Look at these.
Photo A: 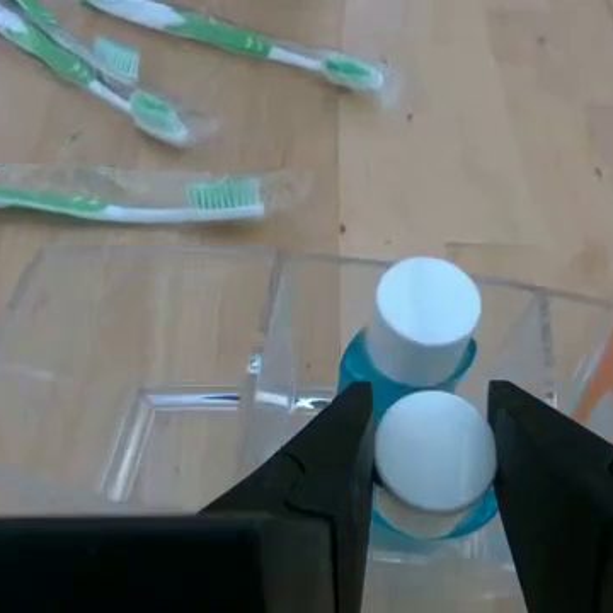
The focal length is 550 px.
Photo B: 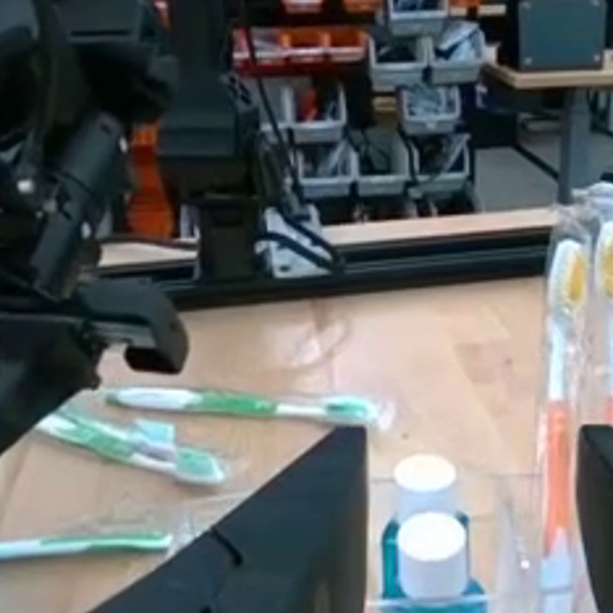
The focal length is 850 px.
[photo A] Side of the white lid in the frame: right.
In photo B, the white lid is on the right.
